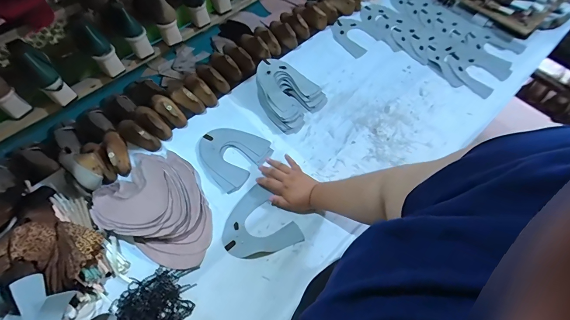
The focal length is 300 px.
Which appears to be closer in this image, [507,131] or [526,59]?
[526,59]

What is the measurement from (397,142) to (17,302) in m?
0.910

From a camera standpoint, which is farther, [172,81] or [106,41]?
[172,81]

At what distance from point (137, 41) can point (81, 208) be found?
0.443 m

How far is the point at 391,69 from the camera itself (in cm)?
93.8

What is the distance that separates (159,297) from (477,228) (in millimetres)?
605

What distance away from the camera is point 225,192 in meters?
0.739

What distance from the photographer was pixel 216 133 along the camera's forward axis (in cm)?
81.3

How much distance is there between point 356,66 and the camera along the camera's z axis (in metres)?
0.936

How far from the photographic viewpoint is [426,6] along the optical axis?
1.085m

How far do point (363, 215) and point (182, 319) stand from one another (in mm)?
422

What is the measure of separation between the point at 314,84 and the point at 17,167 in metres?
0.914

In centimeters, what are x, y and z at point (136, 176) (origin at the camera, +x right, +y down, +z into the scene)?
(-36.1, 3.9, 72.0)

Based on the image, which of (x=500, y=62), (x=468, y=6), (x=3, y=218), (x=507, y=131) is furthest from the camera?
(x=507, y=131)

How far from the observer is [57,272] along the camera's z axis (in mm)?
571

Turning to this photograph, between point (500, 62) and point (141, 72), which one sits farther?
point (141, 72)

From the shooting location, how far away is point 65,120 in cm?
95.1

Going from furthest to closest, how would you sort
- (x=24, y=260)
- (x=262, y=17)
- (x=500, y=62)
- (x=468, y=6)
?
(x=262, y=17)
(x=468, y=6)
(x=500, y=62)
(x=24, y=260)

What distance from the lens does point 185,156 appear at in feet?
2.534

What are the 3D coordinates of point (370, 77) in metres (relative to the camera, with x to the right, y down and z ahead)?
(0.255, -0.246, 0.903)

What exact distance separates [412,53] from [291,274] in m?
0.787

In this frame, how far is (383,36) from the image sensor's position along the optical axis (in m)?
1.020

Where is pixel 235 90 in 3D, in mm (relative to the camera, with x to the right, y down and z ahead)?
(-148, -208, 894)
